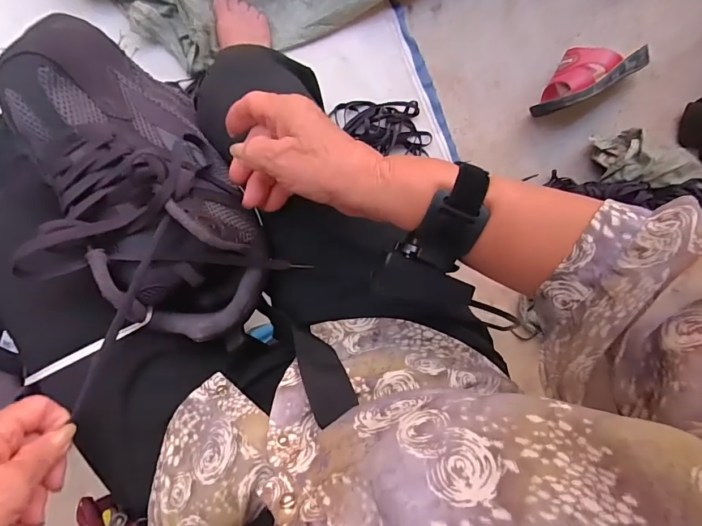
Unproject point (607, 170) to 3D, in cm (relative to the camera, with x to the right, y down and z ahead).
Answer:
(48.5, -17.3, 79.3)

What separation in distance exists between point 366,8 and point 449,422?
741 mm

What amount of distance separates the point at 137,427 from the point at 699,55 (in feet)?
3.83

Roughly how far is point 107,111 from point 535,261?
323 millimetres

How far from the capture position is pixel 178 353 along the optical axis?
1.128 ft

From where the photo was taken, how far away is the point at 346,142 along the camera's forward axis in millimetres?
266

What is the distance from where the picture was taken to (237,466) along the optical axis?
0.895ft

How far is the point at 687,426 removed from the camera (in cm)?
18.8

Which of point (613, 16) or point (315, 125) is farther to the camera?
point (613, 16)

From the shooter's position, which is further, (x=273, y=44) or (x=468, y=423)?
(x=273, y=44)

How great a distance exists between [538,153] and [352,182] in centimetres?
68.3

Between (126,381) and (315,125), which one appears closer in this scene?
(315,125)

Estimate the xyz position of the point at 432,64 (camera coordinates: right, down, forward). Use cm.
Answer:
(15.4, -37.3, 80.2)

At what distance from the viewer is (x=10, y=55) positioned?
28.8 centimetres

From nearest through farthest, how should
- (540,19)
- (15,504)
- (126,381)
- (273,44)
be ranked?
1. (15,504)
2. (126,381)
3. (273,44)
4. (540,19)

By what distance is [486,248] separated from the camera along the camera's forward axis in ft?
0.92

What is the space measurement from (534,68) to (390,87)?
0.946 ft

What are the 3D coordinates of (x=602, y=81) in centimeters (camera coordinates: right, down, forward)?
(44.4, -31.9, 74.6)

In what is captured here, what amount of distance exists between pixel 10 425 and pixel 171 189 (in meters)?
0.18

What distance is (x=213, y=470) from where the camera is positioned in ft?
0.93

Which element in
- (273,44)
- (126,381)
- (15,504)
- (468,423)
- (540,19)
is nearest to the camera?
(468,423)

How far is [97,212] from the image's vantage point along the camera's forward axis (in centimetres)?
29.8

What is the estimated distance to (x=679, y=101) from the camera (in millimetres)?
850
